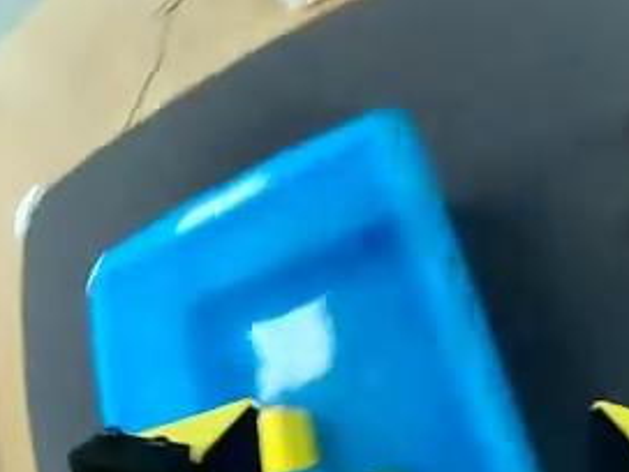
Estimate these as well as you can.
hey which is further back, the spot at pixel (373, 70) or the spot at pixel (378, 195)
The spot at pixel (373, 70), I'd say.
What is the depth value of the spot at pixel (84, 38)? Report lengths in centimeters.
It's 202.9 cm away.
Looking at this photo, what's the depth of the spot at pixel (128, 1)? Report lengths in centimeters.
About 195.6 cm.
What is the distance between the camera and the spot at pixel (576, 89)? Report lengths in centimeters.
23.2 cm from the camera.
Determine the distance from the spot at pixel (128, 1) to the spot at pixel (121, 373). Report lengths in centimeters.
Around 221.8 cm, point to point.
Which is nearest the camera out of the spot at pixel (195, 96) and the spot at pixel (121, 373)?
The spot at pixel (121, 373) is closer to the camera.
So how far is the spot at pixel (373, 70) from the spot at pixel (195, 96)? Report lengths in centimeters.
I get 14.4 cm.
